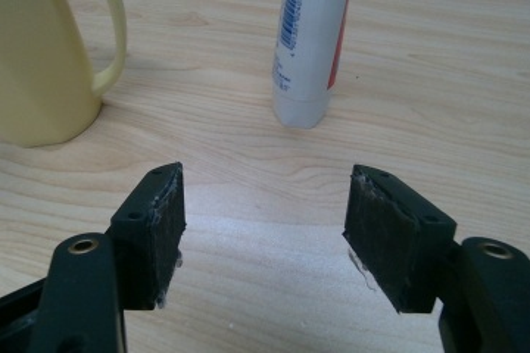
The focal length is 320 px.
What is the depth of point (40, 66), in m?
0.169
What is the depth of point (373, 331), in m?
0.142
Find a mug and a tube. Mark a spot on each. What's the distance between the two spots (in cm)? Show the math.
Mug: at (19, 69), depth ≈ 16.3 cm
Tube: at (308, 59), depth ≈ 16.4 cm
Gap across the image ≈ 14.8 cm
Depth gap = 16.4 − 16.3 = 0.1 cm
Straight-line distance = √(gap across the image² + depth gap²) = √(14.8² + 0.1²) = 14.8 cm
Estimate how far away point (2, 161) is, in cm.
20.7
